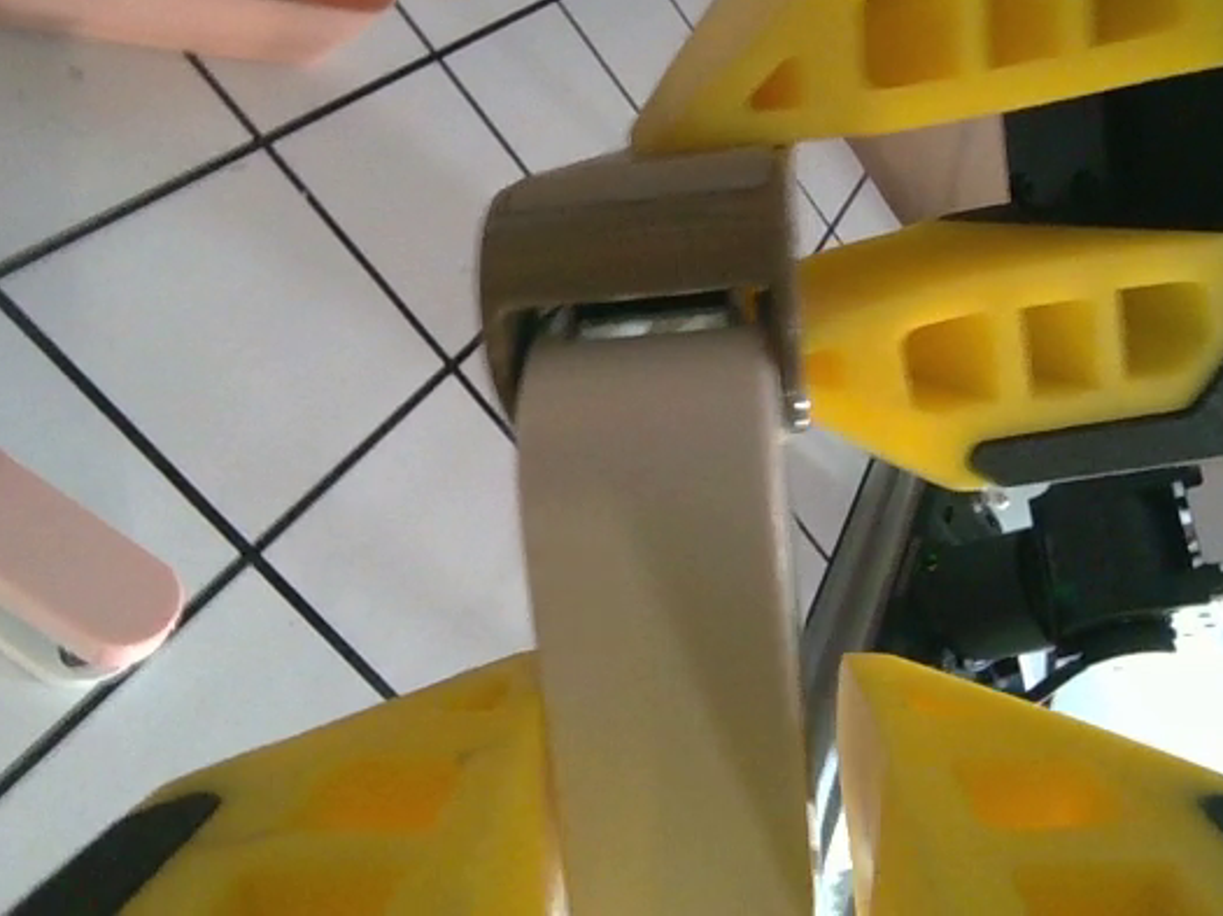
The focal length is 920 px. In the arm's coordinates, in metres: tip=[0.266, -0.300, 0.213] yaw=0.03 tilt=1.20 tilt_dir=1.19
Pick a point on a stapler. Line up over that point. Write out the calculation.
Stapler: at (651, 569)
Spot straight below the gripper: (90, 830)
Offset right in the picture ~ -0.023 m (measured in the arm's xy plane; from this camera angle, the point appears right of the landing spot)
Offset up in the picture ~ 0.004 m
Picture right, in the arm's axes = (cos(yaw), sin(yaw)) = (cos(0.03), sin(0.03)) = (1.000, 0.030)
Picture up, in the arm's axes = (-sin(yaw), cos(yaw)) = (-0.030, 1.000)
Move = offset right * picture right + offset up * picture up = -0.023 * (1.000, 0.030) + 0.004 * (-0.030, 1.000) = (-0.023, 0.003) m
New position = tip + move = (0.266, -0.300) + (-0.023, 0.003) = (0.243, -0.297) m
Distance to move = sqrt((-0.023)**2 + 0.003**2) = 0.023 m
Lined up already (within 0.02 m)? 0.023 >= 0.02, so no
